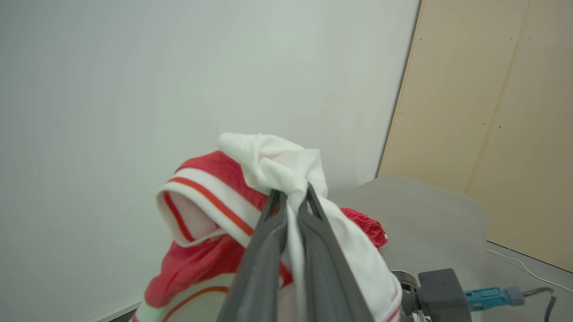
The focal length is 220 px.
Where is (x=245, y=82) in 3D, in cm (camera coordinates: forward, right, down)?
(70.1, -13.6, -28.5)

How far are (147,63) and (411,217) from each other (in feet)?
3.008

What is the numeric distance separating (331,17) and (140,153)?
0.874 m

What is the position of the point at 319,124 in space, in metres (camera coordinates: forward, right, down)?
(1.039, 0.153, -0.219)

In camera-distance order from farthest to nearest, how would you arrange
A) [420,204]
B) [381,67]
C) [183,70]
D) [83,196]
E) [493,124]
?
1. [381,67]
2. [493,124]
3. [420,204]
4. [183,70]
5. [83,196]

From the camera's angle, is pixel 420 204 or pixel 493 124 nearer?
pixel 420 204

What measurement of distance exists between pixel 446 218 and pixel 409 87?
36.15 inches

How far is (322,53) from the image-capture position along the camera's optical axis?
915mm

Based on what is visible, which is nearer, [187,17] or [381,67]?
[187,17]

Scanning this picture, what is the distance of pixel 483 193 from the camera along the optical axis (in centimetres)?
117.5

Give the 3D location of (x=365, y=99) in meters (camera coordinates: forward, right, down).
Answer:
(1.279, 0.460, -0.422)

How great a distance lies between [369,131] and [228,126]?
3.369ft

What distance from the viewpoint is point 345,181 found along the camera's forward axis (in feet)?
4.466

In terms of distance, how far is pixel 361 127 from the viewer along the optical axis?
134.0 cm

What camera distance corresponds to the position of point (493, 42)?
3.245ft

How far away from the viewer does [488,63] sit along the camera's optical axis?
1013 mm

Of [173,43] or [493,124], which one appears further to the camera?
[493,124]

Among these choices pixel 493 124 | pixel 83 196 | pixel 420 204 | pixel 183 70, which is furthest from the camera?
pixel 493 124

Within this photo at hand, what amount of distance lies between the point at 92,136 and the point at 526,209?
1822mm

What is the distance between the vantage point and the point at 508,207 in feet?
3.672

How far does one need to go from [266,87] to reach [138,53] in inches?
15.23

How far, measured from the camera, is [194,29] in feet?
1.812

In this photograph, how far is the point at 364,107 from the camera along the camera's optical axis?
1295 mm
